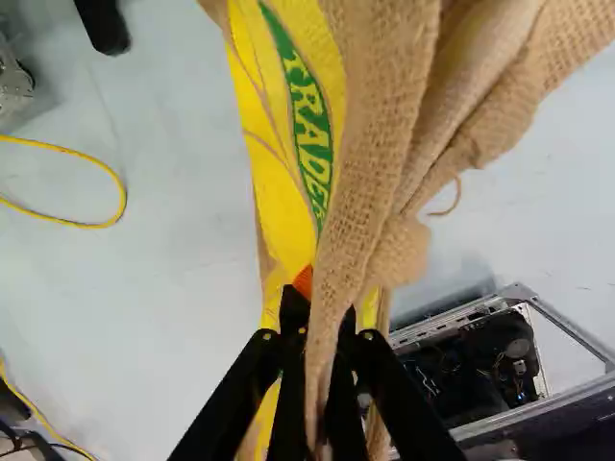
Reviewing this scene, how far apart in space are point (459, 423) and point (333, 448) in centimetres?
54.3

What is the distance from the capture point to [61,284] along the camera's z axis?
2.199 ft

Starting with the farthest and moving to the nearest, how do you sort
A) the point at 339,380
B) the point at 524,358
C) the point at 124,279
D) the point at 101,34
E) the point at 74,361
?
the point at 74,361 > the point at 124,279 > the point at 524,358 > the point at 101,34 > the point at 339,380

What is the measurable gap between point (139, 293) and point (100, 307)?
0.157 m

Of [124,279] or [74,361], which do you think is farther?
[74,361]

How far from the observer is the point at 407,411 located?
0.294 feet

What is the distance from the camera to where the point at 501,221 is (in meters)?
0.548

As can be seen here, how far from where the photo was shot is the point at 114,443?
915 millimetres

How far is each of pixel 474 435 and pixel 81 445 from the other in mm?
1528

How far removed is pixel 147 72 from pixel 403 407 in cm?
69.1

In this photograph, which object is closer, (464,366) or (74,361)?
(464,366)

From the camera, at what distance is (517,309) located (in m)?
0.540

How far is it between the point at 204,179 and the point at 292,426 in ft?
1.873

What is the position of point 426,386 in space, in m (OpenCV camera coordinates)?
(0.265, 0.356, 0.551)

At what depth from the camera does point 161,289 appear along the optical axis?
65.9cm

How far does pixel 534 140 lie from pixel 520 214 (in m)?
0.165

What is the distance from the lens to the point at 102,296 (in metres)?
0.677

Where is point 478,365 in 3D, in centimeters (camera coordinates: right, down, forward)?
(38.6, 30.1, 54.2)

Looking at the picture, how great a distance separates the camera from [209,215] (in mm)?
577

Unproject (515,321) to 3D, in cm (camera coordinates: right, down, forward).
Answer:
(46.5, 19.1, 52.9)

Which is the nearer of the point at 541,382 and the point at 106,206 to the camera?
the point at 106,206

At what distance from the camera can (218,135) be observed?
1.682ft

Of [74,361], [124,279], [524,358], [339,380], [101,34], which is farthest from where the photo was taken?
[74,361]
